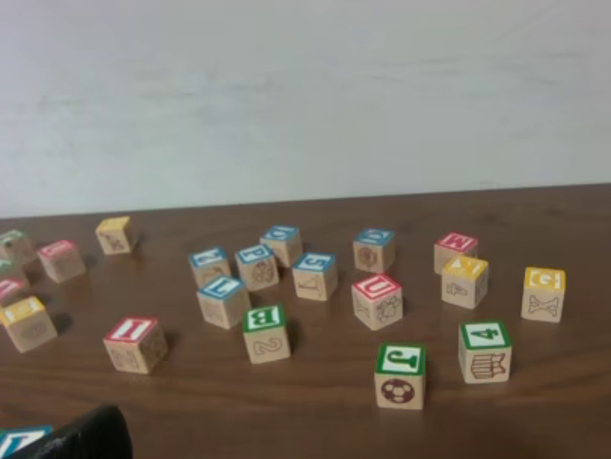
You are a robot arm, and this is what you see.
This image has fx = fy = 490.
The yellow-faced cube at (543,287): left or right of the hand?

My answer: right.

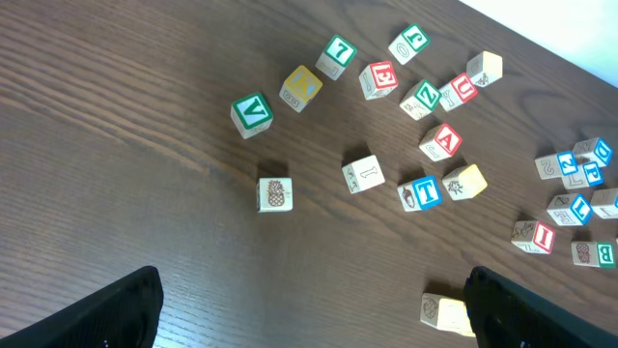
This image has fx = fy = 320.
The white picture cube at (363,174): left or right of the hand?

My answer: right.

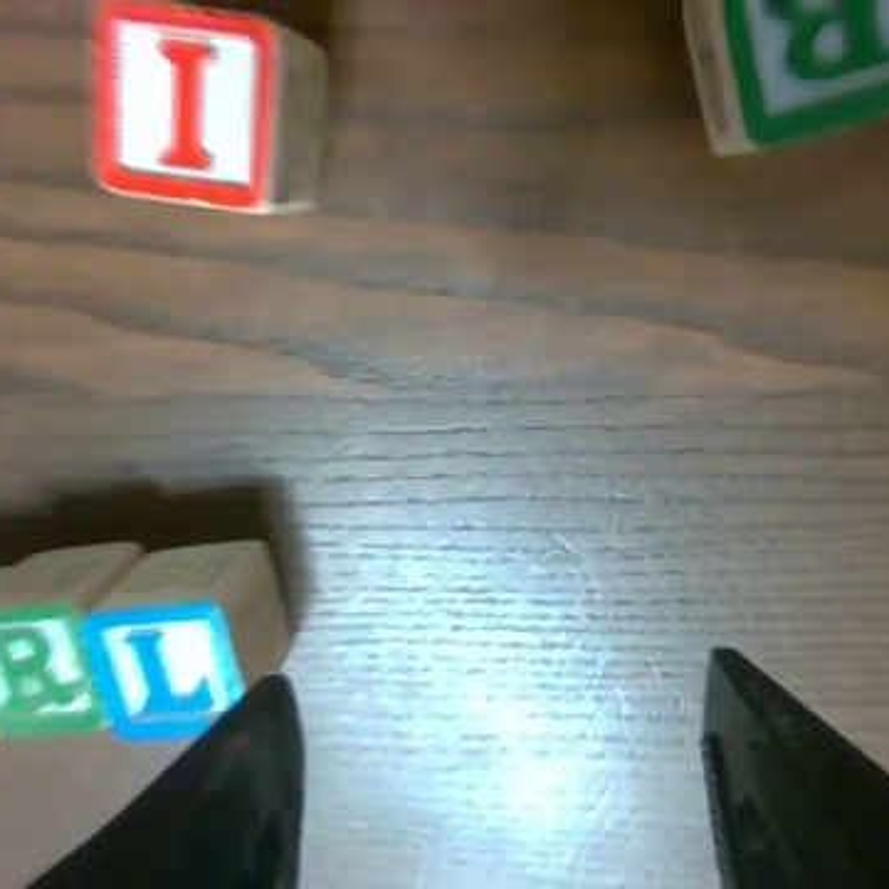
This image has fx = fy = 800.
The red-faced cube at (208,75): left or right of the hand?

My answer: left.

